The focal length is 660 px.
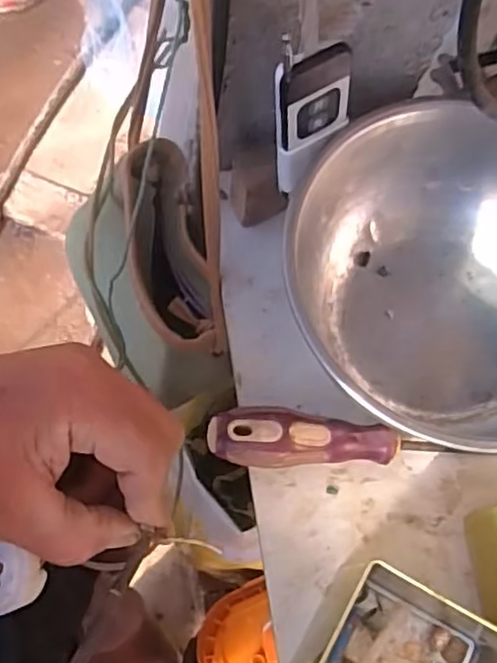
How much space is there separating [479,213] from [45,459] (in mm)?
301

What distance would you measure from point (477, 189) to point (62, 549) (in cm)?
32.0

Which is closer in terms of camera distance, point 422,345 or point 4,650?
point 4,650

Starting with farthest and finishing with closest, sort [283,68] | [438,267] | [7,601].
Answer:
[438,267] → [283,68] → [7,601]

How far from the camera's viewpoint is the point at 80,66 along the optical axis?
162.2 cm

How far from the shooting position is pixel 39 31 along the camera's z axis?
1.75 metres

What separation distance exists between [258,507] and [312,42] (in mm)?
239

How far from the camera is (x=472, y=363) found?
1.330 feet

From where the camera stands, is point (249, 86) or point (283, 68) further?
point (249, 86)

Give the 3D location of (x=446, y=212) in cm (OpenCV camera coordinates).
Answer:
(12.8, -7.5, 42.7)

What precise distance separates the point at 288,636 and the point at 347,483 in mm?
91

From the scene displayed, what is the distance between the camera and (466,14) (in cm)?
28.1

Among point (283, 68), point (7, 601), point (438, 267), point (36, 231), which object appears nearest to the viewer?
point (7, 601)

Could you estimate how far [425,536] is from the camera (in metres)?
0.36

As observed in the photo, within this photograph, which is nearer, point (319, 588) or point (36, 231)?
point (319, 588)

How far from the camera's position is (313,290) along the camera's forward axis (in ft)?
1.32

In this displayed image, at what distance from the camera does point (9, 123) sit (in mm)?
1649

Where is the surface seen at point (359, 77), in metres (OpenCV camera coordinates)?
(0.065, -0.145, 0.394)

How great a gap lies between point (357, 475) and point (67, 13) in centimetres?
171.5

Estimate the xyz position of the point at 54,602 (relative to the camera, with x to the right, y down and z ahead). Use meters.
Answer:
(-0.102, 0.143, 0.339)

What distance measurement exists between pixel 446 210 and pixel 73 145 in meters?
1.29

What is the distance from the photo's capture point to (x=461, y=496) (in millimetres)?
370

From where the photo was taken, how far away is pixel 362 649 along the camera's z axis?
1.086ft
